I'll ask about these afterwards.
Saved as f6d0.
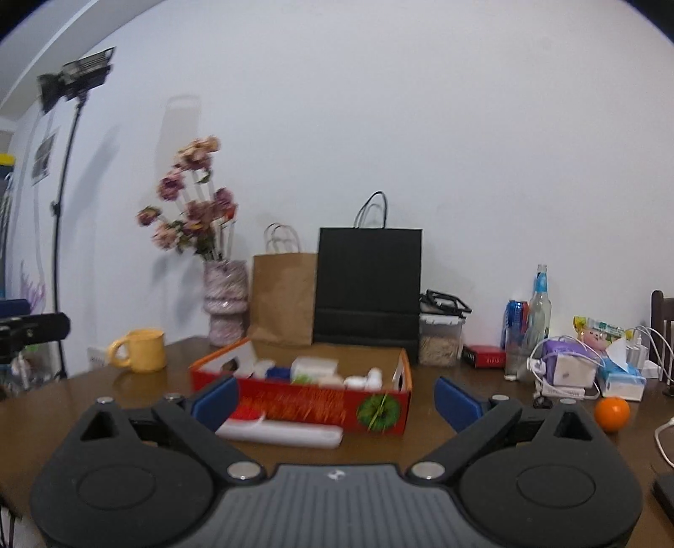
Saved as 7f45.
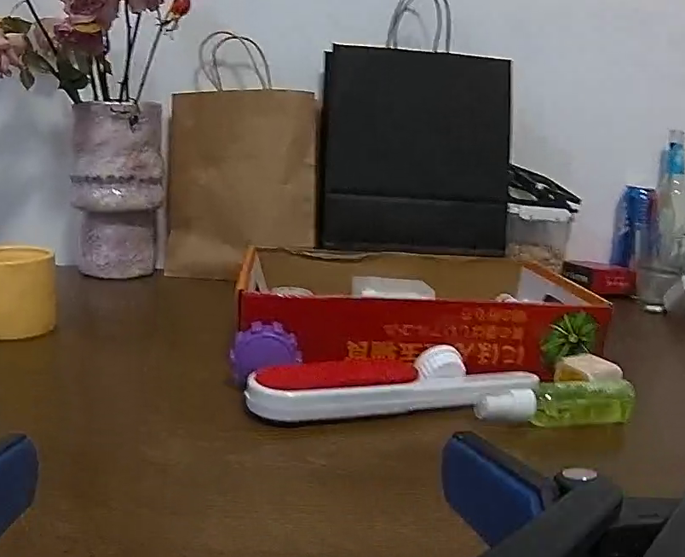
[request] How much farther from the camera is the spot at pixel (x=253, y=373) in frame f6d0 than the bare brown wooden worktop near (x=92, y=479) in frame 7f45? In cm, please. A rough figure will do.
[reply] 29 cm
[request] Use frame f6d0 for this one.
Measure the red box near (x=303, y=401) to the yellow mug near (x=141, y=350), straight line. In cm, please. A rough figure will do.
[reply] 41 cm
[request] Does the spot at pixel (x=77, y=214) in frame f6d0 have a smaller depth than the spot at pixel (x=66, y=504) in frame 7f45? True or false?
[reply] false
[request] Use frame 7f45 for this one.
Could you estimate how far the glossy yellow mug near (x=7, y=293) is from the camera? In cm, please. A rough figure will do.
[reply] 53 cm
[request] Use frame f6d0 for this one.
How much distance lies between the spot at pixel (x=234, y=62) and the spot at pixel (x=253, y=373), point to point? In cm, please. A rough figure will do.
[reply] 109 cm
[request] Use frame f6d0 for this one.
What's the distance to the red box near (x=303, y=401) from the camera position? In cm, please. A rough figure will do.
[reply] 41 cm
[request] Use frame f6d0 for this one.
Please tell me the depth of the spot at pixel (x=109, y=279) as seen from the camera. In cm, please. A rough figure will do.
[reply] 108 cm
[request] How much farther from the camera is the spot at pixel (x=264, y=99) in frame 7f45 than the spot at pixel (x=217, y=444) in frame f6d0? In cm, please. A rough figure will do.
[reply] 79 cm
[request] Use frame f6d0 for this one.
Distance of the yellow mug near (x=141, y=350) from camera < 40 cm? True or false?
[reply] false
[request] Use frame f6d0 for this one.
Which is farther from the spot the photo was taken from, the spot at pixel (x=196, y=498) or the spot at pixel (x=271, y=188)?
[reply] the spot at pixel (x=271, y=188)
